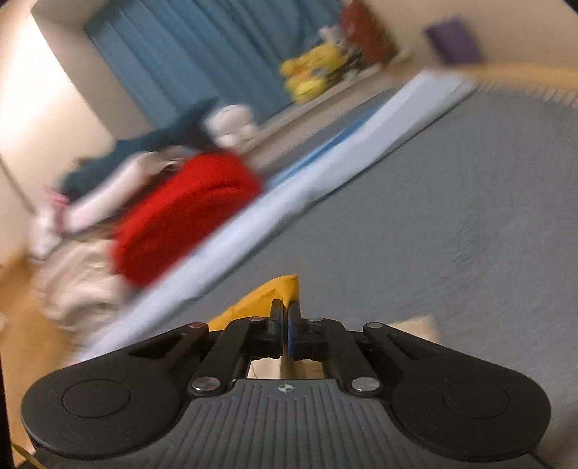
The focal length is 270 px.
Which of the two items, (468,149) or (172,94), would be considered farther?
(172,94)

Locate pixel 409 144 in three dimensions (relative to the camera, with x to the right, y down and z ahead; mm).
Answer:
(293, -233, 561)

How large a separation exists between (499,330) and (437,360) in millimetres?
202

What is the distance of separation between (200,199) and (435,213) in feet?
2.109

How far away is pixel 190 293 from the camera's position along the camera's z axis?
2.212 ft

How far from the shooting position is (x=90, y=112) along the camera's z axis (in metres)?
1.042

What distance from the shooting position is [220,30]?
1468 mm

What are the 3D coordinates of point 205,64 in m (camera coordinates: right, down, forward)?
(-0.587, -1.299, 1.585)

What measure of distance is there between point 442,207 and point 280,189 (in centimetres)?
48.7

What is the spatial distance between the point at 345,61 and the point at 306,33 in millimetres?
736

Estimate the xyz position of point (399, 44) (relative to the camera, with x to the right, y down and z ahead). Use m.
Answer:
(0.592, -1.038, 1.033)

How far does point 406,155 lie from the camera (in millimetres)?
534

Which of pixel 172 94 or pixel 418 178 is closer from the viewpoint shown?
pixel 418 178

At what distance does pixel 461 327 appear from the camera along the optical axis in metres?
0.212

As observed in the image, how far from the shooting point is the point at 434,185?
0.404m

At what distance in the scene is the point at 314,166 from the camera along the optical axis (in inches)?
28.94

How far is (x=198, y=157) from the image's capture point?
89.7cm

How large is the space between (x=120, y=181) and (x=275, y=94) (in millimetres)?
1349

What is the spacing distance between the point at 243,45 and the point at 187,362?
210.6 cm

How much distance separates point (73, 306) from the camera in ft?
2.888

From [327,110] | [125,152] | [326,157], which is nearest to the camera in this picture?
[326,157]

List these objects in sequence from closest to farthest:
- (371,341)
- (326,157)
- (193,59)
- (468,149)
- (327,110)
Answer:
(371,341) < (468,149) < (326,157) < (327,110) < (193,59)
